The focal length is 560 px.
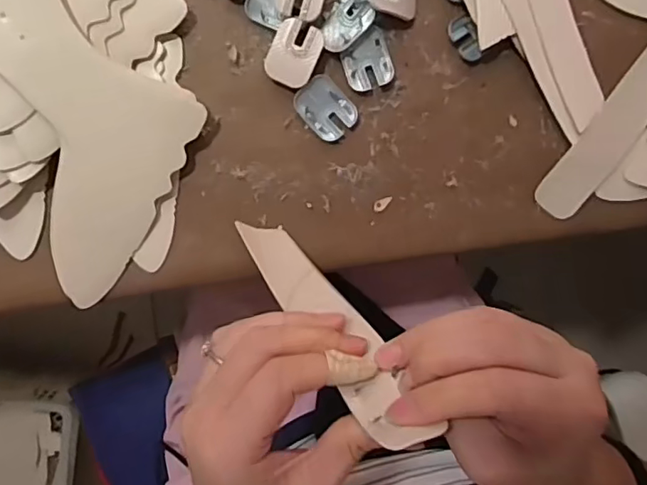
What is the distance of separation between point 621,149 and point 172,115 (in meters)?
0.303

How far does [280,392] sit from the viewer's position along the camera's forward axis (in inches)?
9.12

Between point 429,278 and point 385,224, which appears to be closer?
point 385,224

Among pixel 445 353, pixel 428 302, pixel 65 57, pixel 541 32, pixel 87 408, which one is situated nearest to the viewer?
pixel 445 353

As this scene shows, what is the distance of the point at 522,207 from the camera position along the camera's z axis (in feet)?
1.291

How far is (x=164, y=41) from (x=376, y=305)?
34.6 centimetres

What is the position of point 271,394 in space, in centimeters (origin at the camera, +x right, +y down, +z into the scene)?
(-2.2, 6.3, 23.2)

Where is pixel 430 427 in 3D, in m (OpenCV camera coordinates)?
(0.044, 0.076, 0.233)

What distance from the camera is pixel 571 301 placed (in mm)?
1204

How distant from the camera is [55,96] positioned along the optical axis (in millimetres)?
319

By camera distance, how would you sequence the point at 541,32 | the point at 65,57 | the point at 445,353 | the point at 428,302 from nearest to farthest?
1. the point at 445,353
2. the point at 65,57
3. the point at 541,32
4. the point at 428,302

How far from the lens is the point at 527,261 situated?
3.914 ft

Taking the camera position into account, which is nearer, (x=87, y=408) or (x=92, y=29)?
(x=92, y=29)

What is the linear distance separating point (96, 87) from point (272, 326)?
0.608 feet

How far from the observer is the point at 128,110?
332mm

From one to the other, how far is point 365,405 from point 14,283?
248 millimetres

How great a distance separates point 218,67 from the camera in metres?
0.357

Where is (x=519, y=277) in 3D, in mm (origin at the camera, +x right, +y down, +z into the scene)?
(408, 74, 1198)

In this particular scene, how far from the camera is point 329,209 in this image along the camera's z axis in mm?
375

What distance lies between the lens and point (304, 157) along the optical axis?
0.369 meters

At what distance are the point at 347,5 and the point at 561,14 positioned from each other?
0.141 m

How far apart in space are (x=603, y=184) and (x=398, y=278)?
23.5 centimetres

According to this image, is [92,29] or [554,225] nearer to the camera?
[92,29]
